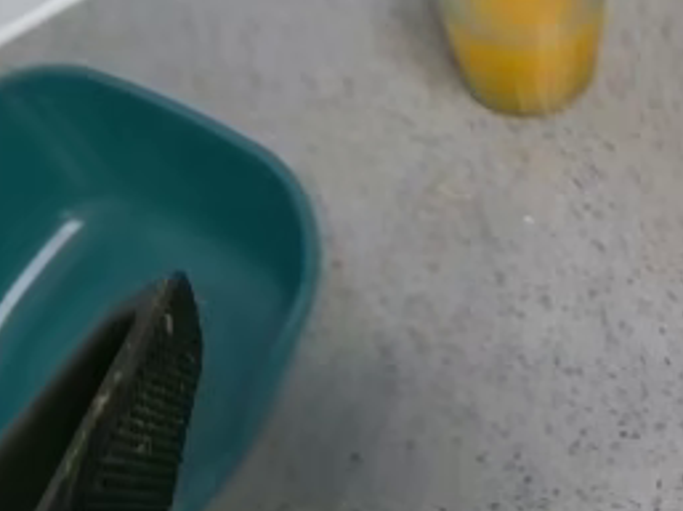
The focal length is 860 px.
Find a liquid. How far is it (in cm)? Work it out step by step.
Pixel: (527, 25)
Opposite edges: (445, 15), (601, 15)
Apparent size = 601 - 445 = 156 px
Physical size ≈ 7.0 cm
Depth = focal length · physical size / apparent size = 860 · 7.0 / 156 = 38.6 cm
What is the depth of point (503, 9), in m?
0.357
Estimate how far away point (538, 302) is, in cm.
40.7
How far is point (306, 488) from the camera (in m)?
0.394
